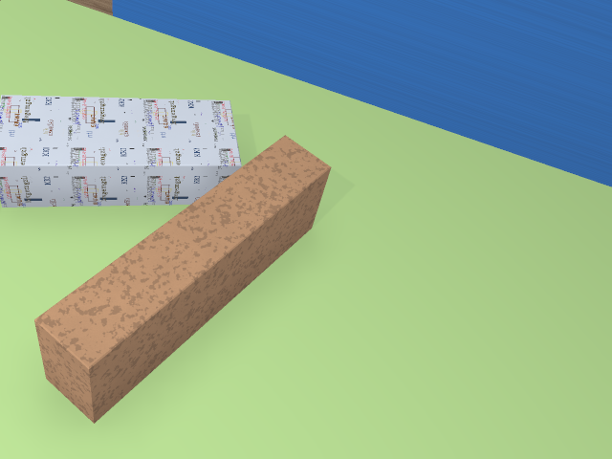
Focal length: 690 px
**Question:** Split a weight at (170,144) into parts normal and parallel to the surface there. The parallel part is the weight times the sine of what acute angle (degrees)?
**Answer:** 0

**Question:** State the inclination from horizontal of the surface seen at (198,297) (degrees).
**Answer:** 90

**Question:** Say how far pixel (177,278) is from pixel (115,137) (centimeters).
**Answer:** 16

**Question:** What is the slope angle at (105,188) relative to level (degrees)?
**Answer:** 90

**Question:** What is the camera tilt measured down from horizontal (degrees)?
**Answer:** 49

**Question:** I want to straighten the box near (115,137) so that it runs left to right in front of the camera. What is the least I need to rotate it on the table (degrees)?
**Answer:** 11

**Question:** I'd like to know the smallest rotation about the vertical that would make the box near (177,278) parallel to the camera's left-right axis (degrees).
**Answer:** 52

